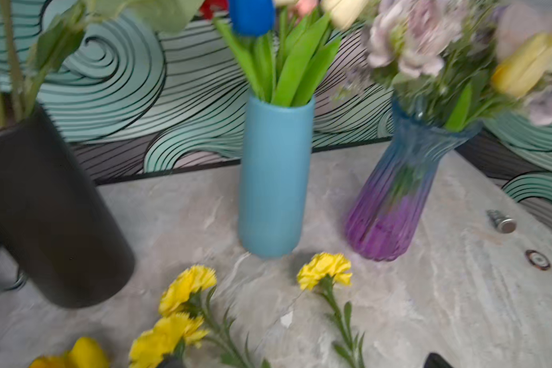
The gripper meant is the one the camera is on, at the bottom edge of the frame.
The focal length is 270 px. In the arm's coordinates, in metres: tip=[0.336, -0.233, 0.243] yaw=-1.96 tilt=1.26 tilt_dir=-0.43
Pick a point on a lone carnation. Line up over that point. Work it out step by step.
Lone carnation: pixel (325, 268)
Where the gripper would land: below the image
Error right in the image ≈ 0.058 m
Error up in the image ≈ 0.171 m
Image right, in the arm's axes = (cos(yaw), sin(yaw)) = (cos(-1.96), sin(-1.96)) = (-0.379, -0.925)
Image up, in the arm's axes = (-sin(yaw), cos(yaw)) = (0.925, -0.379)
Move = error right * image right + error up * image up = 0.058 * (-0.379, -0.925) + 0.171 * (0.925, -0.379) = (0.136, -0.118) m
Goal = tip + move = (0.336, -0.233) + (0.136, -0.118) = (0.472, -0.351) m
Distance to move = sqrt(0.136^2 + (-0.118)^2) = 0.180 m
Lined up already (within 0.02 m)? 0.180 >= 0.02, so no
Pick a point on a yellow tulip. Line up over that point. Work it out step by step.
Yellow tulip: pixel (524, 63)
Where the gripper would land: below the image
Error right in the image ≈ 0.174 m
Error up in the image ≈ 0.199 m
Image right, in the arm's axes = (cos(yaw), sin(yaw)) = (cos(-1.96), sin(-1.96)) = (-0.379, -0.925)
Image up, in the arm's axes = (-sin(yaw), cos(yaw)) = (0.925, -0.379)
Move = error right * image right + error up * image up = 0.174 * (-0.379, -0.925) + 0.199 * (0.925, -0.379) = (0.118, -0.236) m
Goal = tip + move = (0.336, -0.233) + (0.118, -0.236) = (0.454, -0.469) m
Distance to move = sqrt(0.118^2 + (-0.236)^2) = 0.264 m
Lined up already (within 0.02 m)? 0.264 >= 0.02, so no
